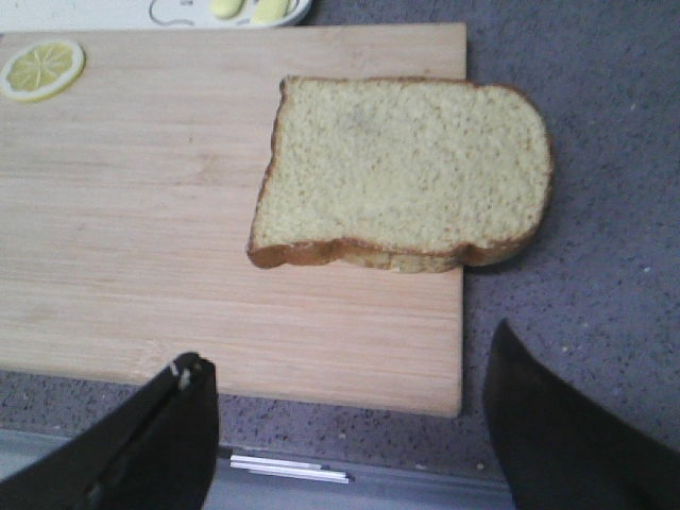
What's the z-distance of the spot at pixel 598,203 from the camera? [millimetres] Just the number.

274

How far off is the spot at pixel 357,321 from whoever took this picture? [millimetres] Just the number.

243

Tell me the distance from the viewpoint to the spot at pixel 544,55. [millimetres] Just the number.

327

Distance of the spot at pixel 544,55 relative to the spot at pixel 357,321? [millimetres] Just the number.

211

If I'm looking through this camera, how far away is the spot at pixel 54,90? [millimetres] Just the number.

340

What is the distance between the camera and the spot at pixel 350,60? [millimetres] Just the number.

323

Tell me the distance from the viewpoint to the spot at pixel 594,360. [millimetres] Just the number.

236

